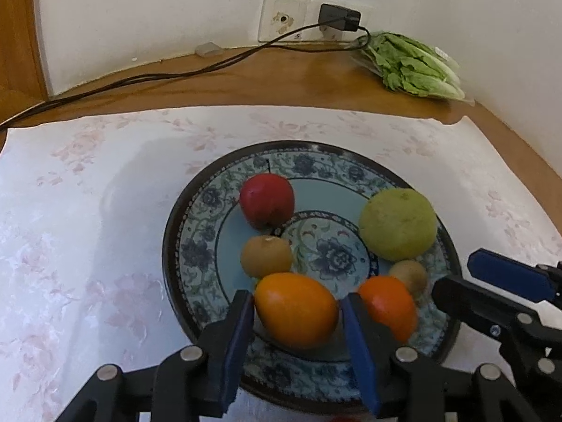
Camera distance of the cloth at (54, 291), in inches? 4.6 inches
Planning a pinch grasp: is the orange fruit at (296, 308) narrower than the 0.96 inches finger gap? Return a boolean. false
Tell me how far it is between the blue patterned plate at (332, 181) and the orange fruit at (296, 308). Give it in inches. 4.7 inches
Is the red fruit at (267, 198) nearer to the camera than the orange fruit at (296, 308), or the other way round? the orange fruit
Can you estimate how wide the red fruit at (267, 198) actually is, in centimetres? 3.0 centimetres
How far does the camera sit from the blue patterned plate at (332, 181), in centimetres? 20.5 centimetres
